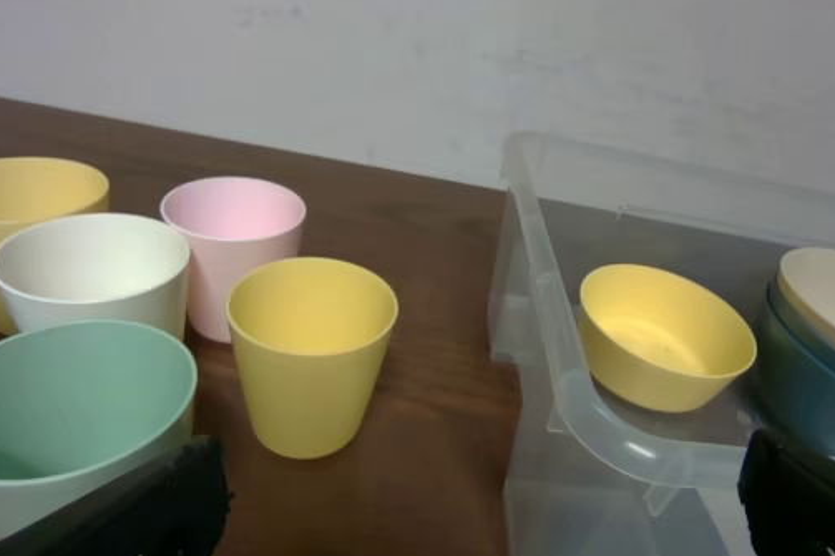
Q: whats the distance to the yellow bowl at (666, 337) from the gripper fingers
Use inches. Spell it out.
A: fourteen inches
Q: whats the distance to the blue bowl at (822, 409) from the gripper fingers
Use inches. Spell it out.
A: twelve inches
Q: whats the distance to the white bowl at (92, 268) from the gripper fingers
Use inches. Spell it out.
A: eleven inches
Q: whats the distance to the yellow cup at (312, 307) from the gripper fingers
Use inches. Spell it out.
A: eight inches
